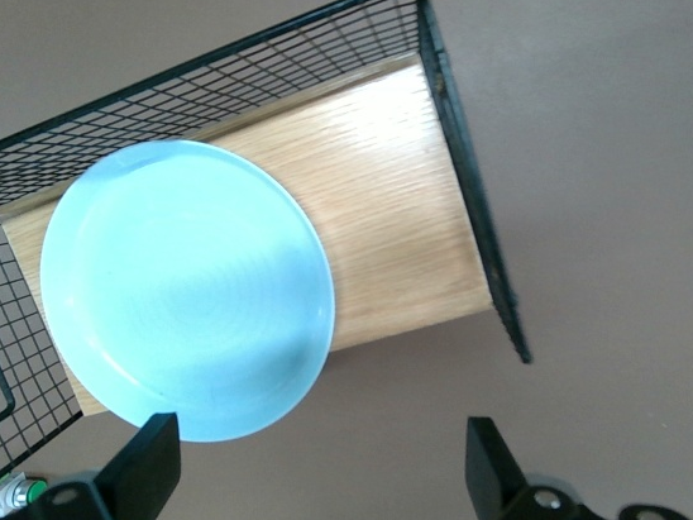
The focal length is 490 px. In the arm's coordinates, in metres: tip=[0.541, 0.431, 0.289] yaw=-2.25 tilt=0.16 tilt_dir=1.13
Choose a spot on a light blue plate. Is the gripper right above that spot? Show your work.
Light blue plate: at (186, 275)
Going straight down, the gripper lands at: (374, 315)
Gap right in the image ≈ -0.118 m
Gap up in the image ≈ 0.024 m
Image right, in the arm's axes = (cos(yaw), sin(yaw)) = (cos(-2.25), sin(-2.25)) = (-0.628, -0.778)
Image up, in the arm's axes = (-sin(yaw), cos(yaw)) = (0.778, -0.628)
Move = gap right × image right + gap up × image up = -0.118 × (-0.628, -0.778) + 0.024 × (0.778, -0.628) = (0.093, 0.077) m
Target = tip + move = (0.541, 0.431) + (0.093, 0.077) = (0.634, 0.508) m
Length of the move = √(0.093² + 0.077²) = 0.121 m
Lined up (within 0.02 m)? 0.121 ≥ 0.02, so no
